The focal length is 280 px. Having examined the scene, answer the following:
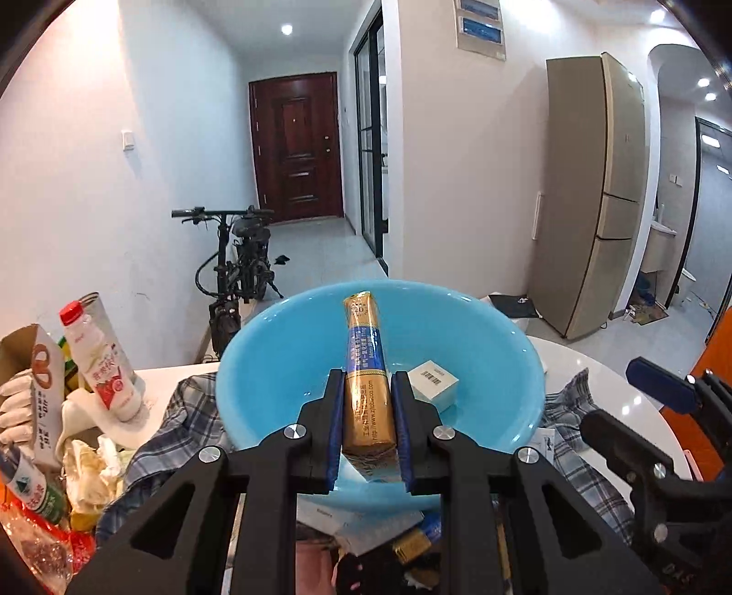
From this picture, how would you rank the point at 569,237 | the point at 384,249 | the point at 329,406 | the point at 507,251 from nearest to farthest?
1. the point at 329,406
2. the point at 569,237
3. the point at 507,251
4. the point at 384,249

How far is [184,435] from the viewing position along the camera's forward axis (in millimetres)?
269

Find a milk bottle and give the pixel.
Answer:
(103, 366)

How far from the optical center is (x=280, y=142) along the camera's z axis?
10.275 feet

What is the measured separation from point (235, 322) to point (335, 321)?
1019mm

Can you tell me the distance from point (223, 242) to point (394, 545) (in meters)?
1.252

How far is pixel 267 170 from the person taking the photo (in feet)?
10.821

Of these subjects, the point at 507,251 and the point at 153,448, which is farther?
the point at 507,251

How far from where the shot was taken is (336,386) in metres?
0.104

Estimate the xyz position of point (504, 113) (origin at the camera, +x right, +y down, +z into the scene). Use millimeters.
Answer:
(766, -1057, 1125)

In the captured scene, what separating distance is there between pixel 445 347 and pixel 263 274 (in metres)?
1.583

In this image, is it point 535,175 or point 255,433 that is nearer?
point 255,433

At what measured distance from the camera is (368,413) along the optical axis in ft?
0.321

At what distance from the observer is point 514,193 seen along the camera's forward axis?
4.569 feet

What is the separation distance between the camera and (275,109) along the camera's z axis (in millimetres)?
2866

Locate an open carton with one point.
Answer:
(41,380)

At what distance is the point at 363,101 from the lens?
7.118 feet

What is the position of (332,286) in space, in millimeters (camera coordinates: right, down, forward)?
(-42, -26, 365)

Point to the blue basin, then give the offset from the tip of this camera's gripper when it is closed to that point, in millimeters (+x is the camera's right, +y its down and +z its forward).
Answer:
(481, 330), offset (135, -8, 175)

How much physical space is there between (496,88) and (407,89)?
519 mm
